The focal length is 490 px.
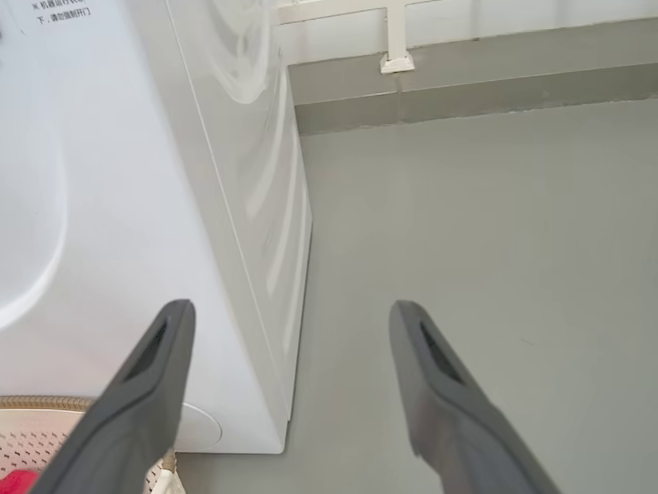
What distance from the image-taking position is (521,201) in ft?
2.604

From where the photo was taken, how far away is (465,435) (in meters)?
0.075

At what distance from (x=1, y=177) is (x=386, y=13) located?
87.3cm

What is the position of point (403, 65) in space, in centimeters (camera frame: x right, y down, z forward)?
(15.5, -38.1, 104.5)

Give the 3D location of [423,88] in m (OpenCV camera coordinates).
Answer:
(0.188, -0.317, 1.003)

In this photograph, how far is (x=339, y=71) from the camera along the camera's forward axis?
1109mm

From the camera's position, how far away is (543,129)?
94.0 cm

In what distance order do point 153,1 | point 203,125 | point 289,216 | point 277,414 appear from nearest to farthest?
point 153,1, point 203,125, point 277,414, point 289,216

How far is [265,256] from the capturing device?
1.537 feet

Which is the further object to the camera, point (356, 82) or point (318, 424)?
point (356, 82)

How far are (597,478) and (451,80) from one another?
76.9 centimetres

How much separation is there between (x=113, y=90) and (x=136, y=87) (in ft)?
0.043

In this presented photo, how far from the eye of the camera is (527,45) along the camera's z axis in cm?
109.8

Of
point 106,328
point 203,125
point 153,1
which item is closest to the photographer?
point 153,1

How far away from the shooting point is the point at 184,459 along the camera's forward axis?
522 millimetres

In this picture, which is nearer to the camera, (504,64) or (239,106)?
(239,106)

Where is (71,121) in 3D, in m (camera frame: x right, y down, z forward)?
(-0.143, -0.070, 0.258)

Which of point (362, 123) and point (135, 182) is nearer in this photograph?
point (135, 182)

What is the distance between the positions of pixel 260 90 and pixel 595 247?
501 millimetres

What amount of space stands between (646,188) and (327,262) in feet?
1.593

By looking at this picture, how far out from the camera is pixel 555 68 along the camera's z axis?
99.5 centimetres

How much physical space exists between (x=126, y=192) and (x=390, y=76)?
0.872m

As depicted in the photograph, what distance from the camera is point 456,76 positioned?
102.3 centimetres
